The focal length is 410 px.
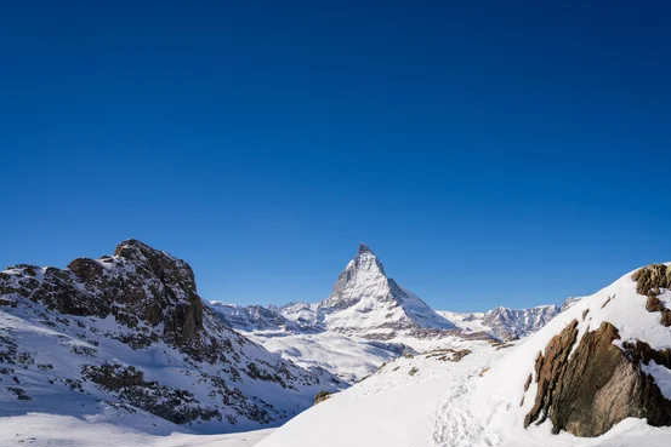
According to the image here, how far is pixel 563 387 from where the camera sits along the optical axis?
54.7ft

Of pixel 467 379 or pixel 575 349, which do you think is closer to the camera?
pixel 575 349

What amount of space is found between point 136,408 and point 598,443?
236 feet

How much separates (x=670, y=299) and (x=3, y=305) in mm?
98922

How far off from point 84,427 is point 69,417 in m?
2.81

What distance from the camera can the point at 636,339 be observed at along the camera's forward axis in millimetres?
15750

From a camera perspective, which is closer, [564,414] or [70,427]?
[564,414]

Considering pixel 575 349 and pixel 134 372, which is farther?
pixel 134 372

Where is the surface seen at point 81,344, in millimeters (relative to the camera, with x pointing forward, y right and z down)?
(77275, -47443, 22824)

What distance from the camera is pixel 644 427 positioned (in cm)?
1403

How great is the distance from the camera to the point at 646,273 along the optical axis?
1797 cm

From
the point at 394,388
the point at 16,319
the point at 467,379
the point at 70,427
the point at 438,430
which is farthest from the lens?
the point at 16,319

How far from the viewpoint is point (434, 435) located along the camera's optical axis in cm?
2021

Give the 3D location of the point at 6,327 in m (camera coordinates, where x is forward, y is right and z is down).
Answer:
(69.64, -55.22, 17.63)

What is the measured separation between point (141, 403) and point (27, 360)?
20.0m

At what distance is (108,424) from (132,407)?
10202mm

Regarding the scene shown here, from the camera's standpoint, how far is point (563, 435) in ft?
51.7

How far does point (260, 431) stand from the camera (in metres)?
66.1

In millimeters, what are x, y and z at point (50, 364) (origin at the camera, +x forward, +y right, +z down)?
(67058, -46266, 22947)

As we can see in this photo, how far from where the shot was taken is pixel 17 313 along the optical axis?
7838cm

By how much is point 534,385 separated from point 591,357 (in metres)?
3.20

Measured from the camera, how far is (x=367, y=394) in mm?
31666

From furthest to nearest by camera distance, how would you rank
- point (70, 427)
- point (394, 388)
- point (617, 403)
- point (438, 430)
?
point (70, 427) > point (394, 388) > point (438, 430) > point (617, 403)
